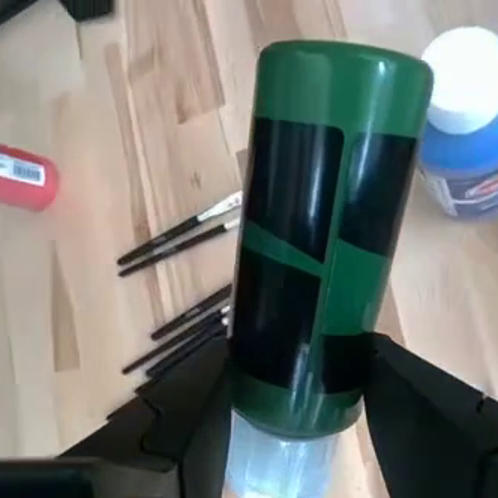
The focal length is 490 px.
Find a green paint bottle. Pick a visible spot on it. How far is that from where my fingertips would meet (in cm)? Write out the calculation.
Where the fingertips would meet: pixel (305, 355), depth ≈ 10.9 cm
Green paint bottle: pixel (342, 92), depth ≈ 8.4 cm
Ahead = object depth - fingertip depth = 8.4 - 10.9 = -2.5 cm
Right of the fingertips ≈ 0.4 cm
Down from the fingertips ≈ -5.0 cm
Total distance = √(ahead² + right² + down²) = √((-2.5)² + 0.4² + (-5.0)²) = 5.6 cm
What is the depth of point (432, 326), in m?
0.30
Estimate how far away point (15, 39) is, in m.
0.48
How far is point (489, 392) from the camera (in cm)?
28.7
